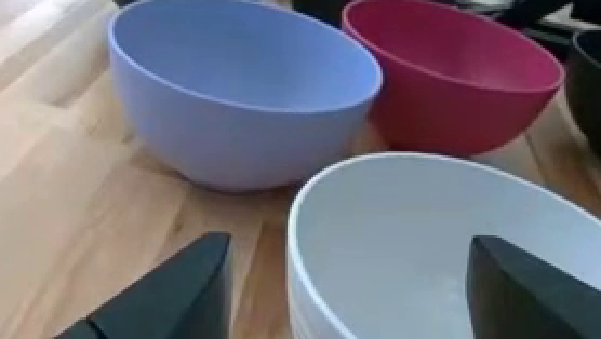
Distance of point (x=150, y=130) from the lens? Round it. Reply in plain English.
The estimated depth of point (x=150, y=130) from the camera is 14 in.
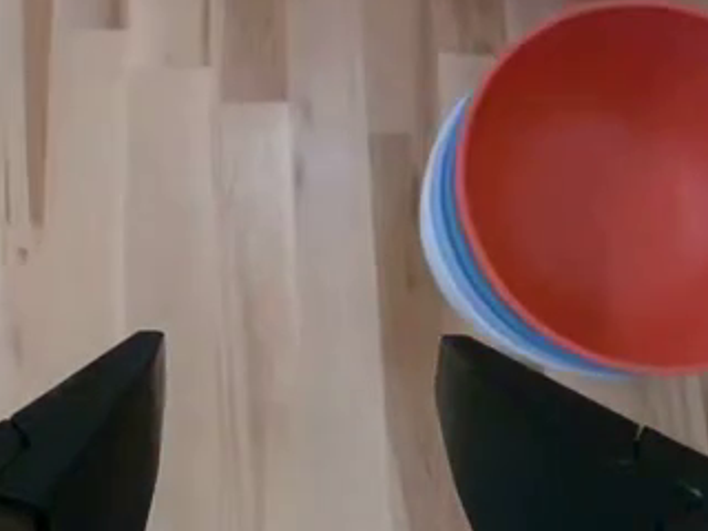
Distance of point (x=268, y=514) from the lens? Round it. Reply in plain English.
The estimated depth of point (x=268, y=514) from the camera is 14 in.
